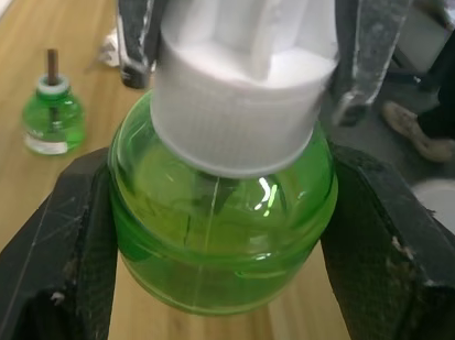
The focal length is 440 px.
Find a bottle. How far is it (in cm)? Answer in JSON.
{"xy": [53, 114], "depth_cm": 28.9}
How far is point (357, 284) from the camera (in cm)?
7.1
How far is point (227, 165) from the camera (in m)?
0.063
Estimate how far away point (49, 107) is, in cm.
28.6
